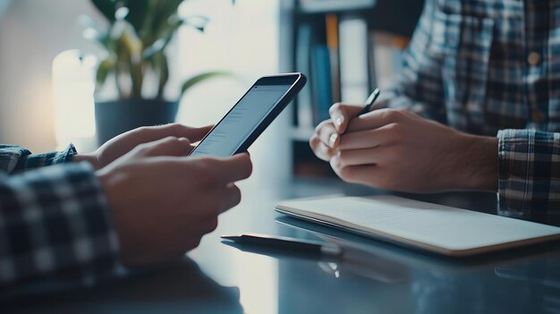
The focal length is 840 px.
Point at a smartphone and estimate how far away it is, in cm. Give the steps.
Pixel: (250, 115)
Endpoints: (195, 156), (301, 73)
Apparent size = √((301 - 195)² + (156 - 73)²) = 135 px
Physical size ≈ 13.3 cm
Depth = focal length · physical size / apparent size = 840 · 13.3 / 135 = 82.8 cm
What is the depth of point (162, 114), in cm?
127.7
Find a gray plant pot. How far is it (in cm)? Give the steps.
Pixel: (131, 115)
Endpoints: (96, 122), (178, 106)
Apparent size = √((178 - 96)² + (122 - 106)²) = 84 px
Physical size ≈ 12.7 cm
Depth = focal length · physical size / apparent size = 840 · 12.7 / 84 = 127.0 cm
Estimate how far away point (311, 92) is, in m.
1.515
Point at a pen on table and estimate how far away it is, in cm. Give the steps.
Pixel: (285, 244)
Endpoints: (222, 236), (343, 251)
Apparent size = √((343 - 222)² + (251 - 236)²) = 122 px
Physical size ≈ 11.2 cm
Depth = focal length · physical size / apparent size = 840 · 11.2 / 122 = 77.1 cm
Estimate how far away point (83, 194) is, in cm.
67.0
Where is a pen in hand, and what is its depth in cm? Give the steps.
Pixel: (363, 111)
Endpoints: (332, 141), (380, 90)
Apparent size = √((380 - 332)² + (141 - 90)²) = 70 px
Physical size ≈ 8.3 cm
Depth = focal length · physical size / apparent size = 840 · 8.3 / 70 = 99.6 cm
